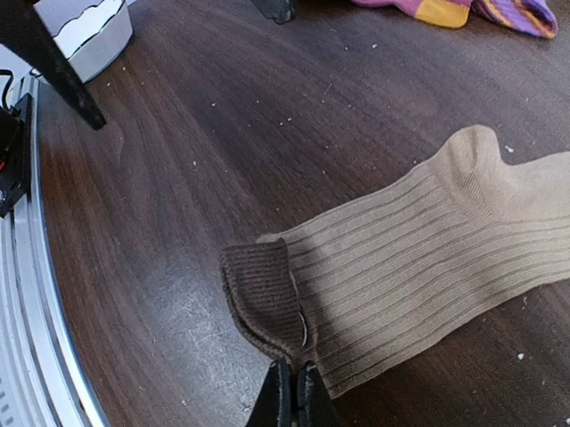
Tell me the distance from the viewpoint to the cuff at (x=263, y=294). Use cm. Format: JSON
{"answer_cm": 10.6}
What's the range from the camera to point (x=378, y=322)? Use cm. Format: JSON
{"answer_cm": 12.5}
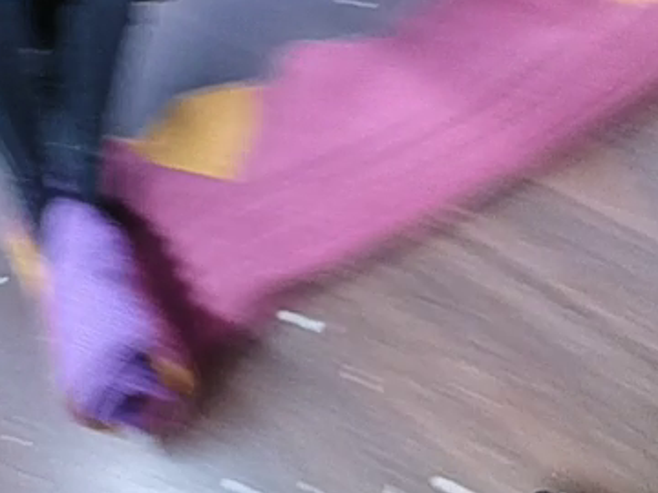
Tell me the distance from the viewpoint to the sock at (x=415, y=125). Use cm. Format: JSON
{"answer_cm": 15.7}
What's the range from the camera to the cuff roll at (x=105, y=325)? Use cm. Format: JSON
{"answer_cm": 12.9}
